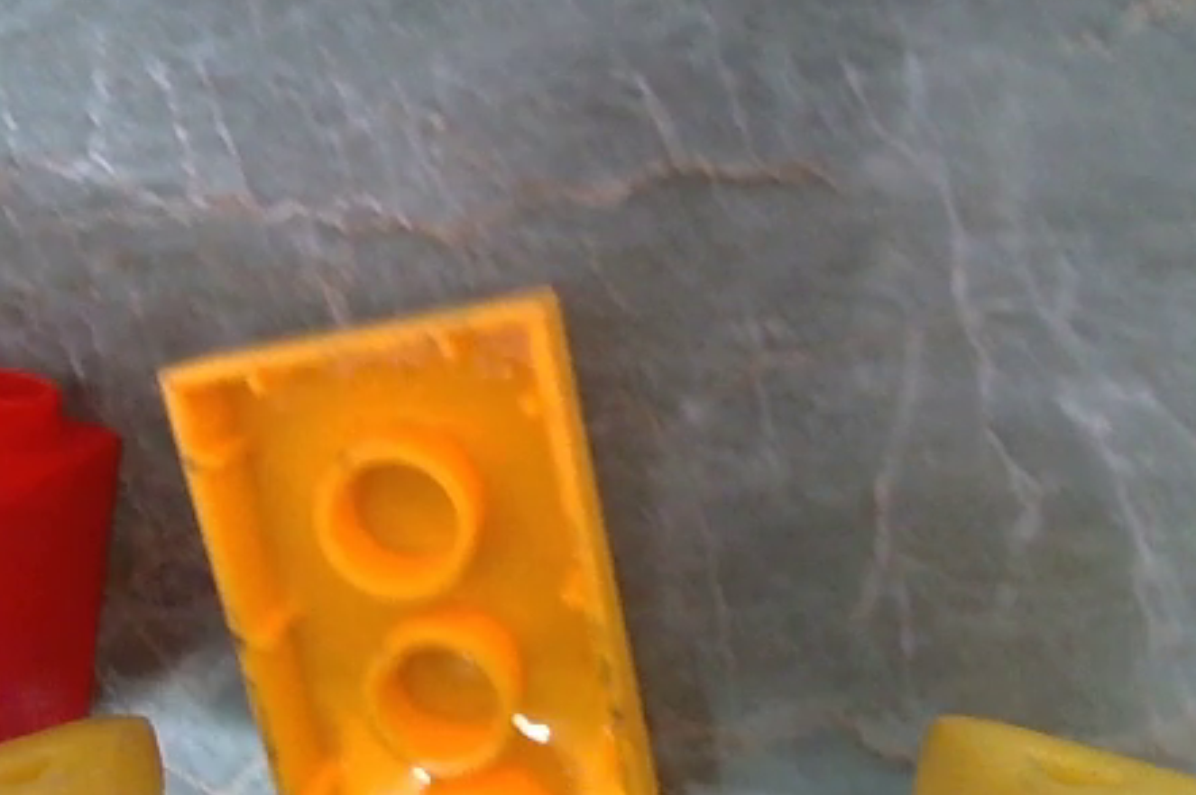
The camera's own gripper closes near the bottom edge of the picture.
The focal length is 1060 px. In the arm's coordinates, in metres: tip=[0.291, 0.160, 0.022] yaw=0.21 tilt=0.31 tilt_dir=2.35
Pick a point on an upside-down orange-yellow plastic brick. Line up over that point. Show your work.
Upside-down orange-yellow plastic brick: at (434, 677)
Spot straight below the gripper: (542, 767)
Offset right in the image ≈ -0.010 m
Offset up in the image ≈ 0.008 m
Image right, in the arm's axes = (cos(yaw), sin(yaw)) = (cos(0.21), sin(0.21)) = (0.978, 0.208)
Image up, in the arm's axes = (-sin(yaw), cos(yaw)) = (-0.208, 0.978)
Move = offset right × image right + offset up × image up = -0.010 × (0.978, 0.208) + 0.008 × (-0.208, 0.978) = (-0.011, 0.006) m
Target = tip + move = (0.291, 0.160) + (-0.011, 0.006) = (0.280, 0.166) m
Length of the move = √((-0.011)² + 0.006²) = 0.013 m
Lined up before moving (within 0.02 m)? 0.013 < 0.02, so yes
